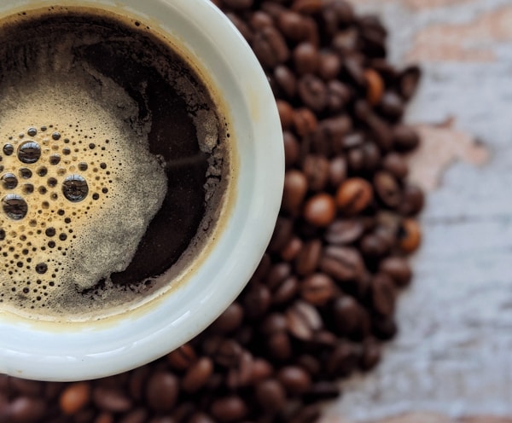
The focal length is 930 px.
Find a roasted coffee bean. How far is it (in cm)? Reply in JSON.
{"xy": [342, 263], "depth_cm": 25.6}
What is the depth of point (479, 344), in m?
0.263
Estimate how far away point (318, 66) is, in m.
0.262
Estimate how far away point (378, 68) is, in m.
0.265
